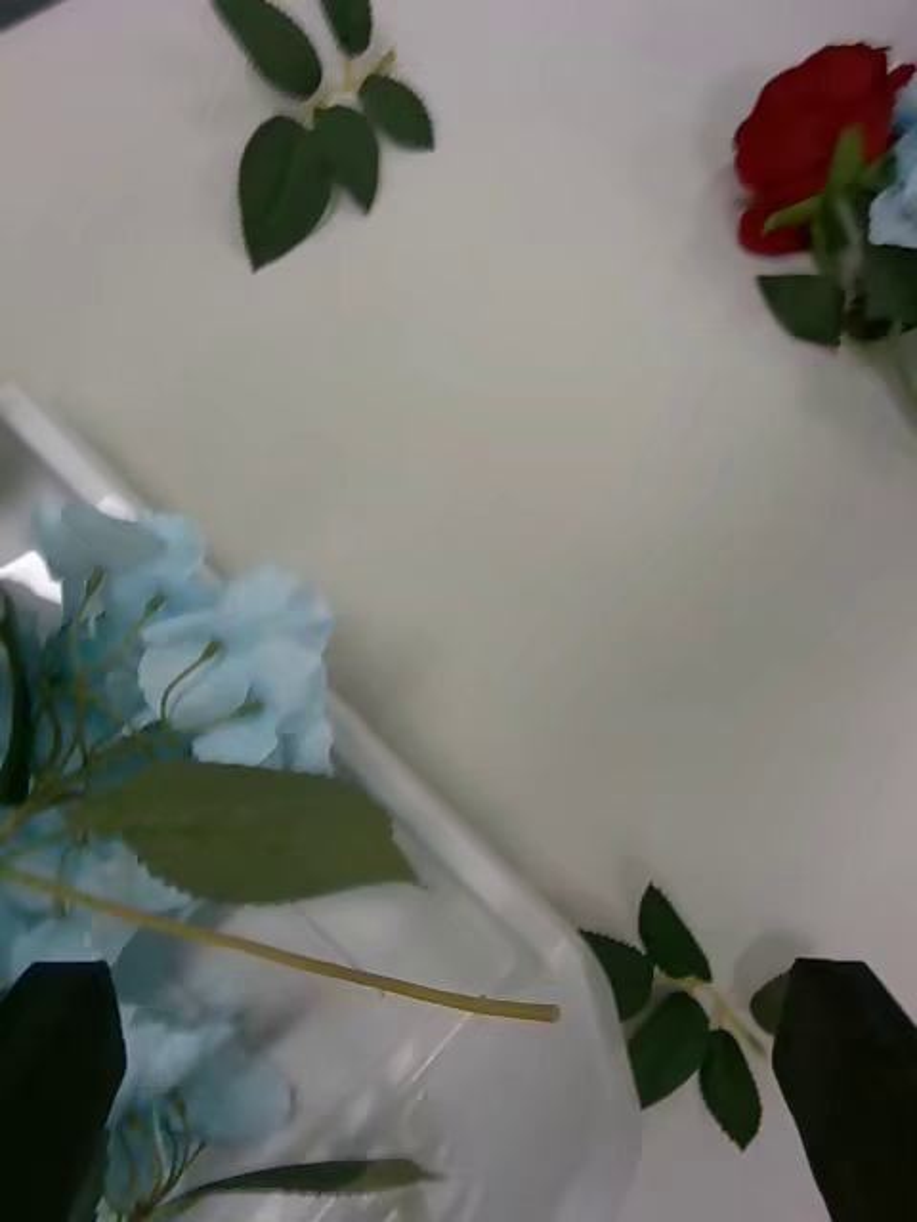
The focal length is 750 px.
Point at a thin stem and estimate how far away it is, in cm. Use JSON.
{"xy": [526, 1012], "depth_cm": 31.2}
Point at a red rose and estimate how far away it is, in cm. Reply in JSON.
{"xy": [791, 142], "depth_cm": 37.1}
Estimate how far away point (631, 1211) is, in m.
0.32
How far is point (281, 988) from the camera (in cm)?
30.3
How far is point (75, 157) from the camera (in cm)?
35.5
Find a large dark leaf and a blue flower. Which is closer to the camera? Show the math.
Large dark leaf: at (285, 180), depth ~ 36.2 cm
Blue flower: at (256, 673), depth ~ 24.9 cm
Depths: 24.9 < 36.2
Answer: blue flower
